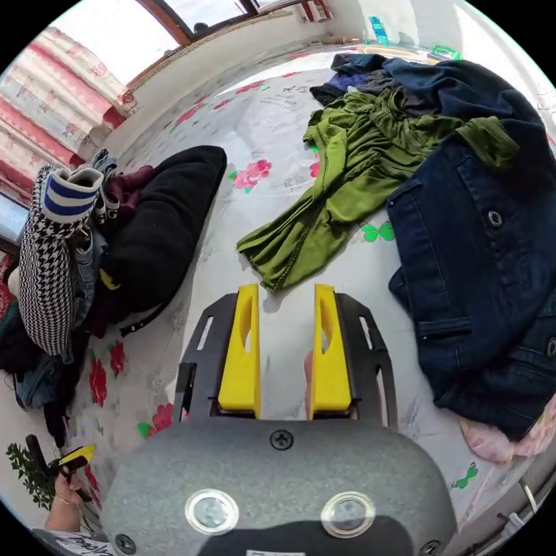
**What's the depth to the point at (294, 221)?**
0.202 m

**What's the depth to the point at (285, 225)?**
0.204 m

**What's the depth to the point at (374, 232)?**
0.176 m

**What's the depth to the point at (320, 235)?**
0.189 m

**What's the depth to the point at (291, 285)?**
0.196 m

**What's the depth to the point at (418, 373)?**
0.120 m

**From the camera, how far is the point at (417, 392)?**
0.115 m

